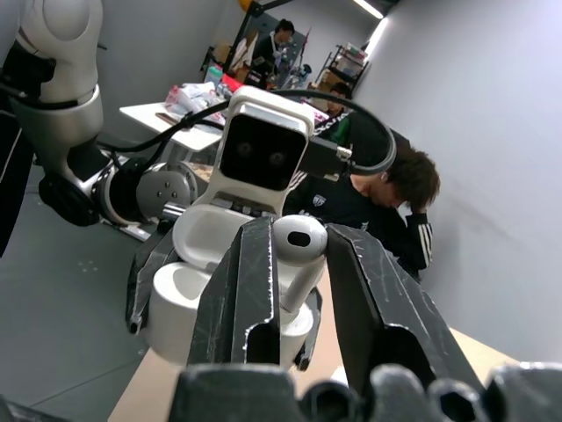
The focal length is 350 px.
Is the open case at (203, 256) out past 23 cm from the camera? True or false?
False
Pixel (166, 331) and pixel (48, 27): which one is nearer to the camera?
Pixel (166, 331)
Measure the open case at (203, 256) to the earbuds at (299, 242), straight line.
Approximately 6.6 cm
